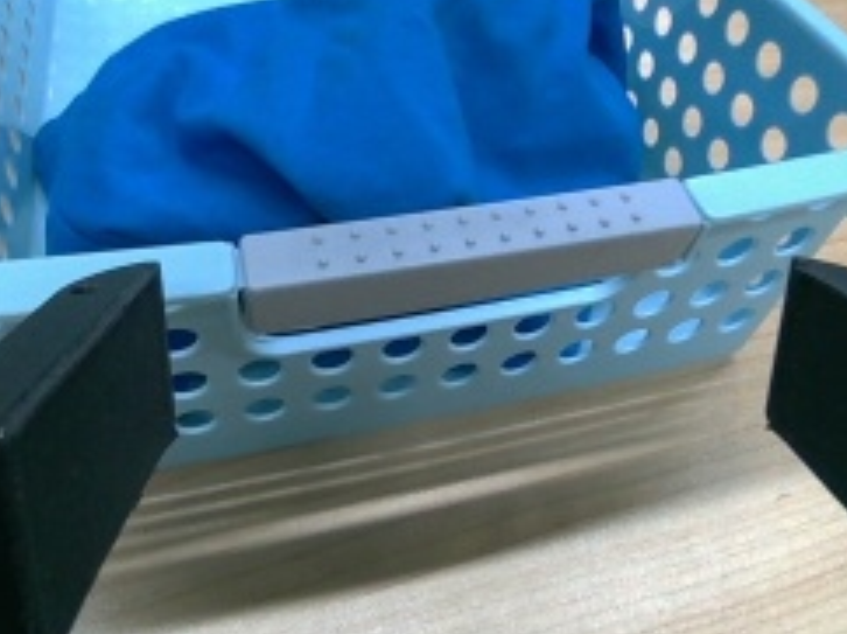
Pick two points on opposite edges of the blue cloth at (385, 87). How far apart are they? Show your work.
Physical size: about 18.3 cm
Edge pixels: (35, 139), (620, 53)
Size in pixels = sqrt((620 - 35)^2 + (139 - 53)^2) = 591 px
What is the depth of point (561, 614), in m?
0.165
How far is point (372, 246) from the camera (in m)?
0.120
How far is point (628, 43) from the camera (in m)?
0.251
